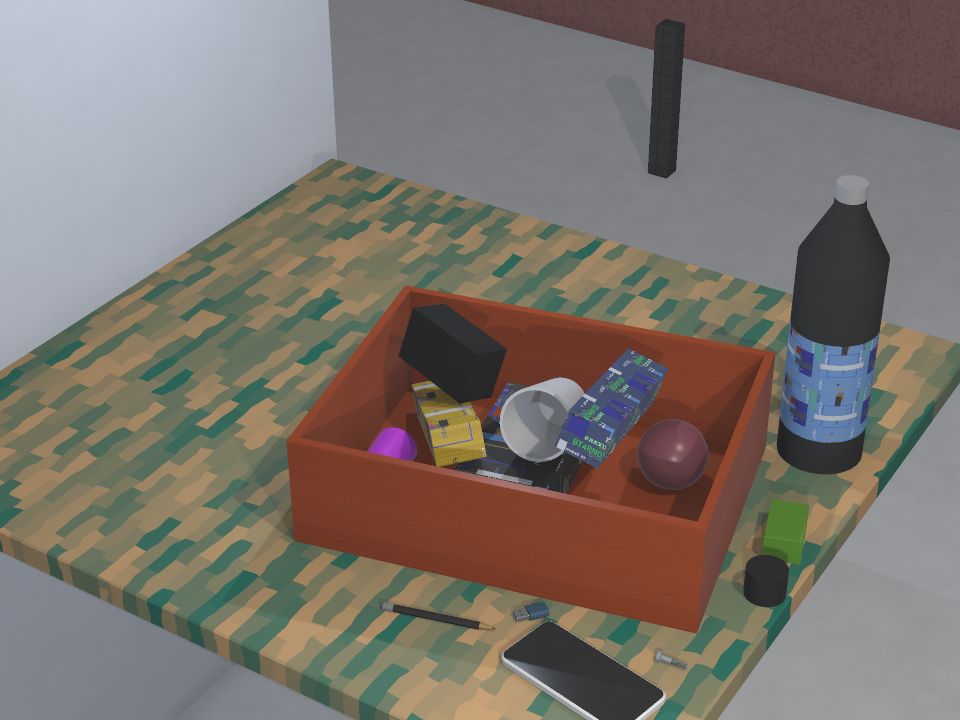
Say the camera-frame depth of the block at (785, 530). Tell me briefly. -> Looks like 1.65 m.
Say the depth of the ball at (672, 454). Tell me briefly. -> Looks like 1.70 m.
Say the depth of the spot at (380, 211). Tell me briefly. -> Looks like 2.24 m.
